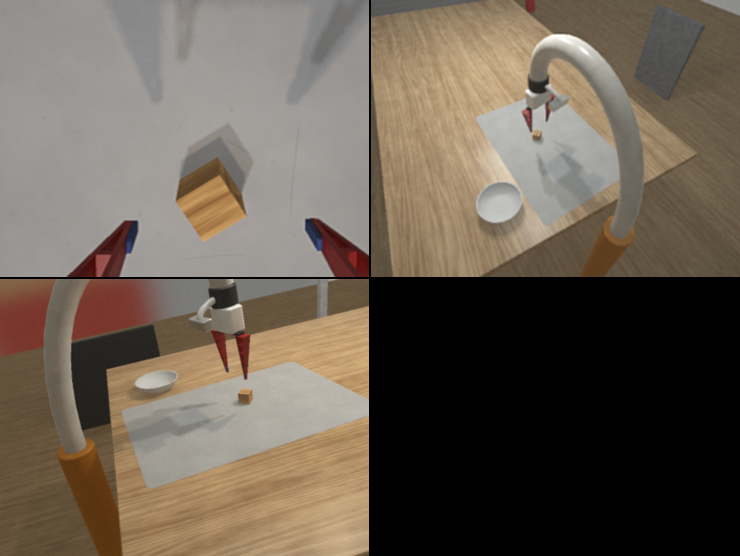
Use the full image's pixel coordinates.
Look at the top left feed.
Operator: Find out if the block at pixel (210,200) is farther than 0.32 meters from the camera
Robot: no
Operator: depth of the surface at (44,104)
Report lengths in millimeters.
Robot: roughly 232 millimeters
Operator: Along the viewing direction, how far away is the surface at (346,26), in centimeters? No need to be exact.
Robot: roughly 21 centimeters
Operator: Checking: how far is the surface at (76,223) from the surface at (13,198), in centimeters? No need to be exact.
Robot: roughly 4 centimeters
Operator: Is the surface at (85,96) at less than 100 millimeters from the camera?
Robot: no
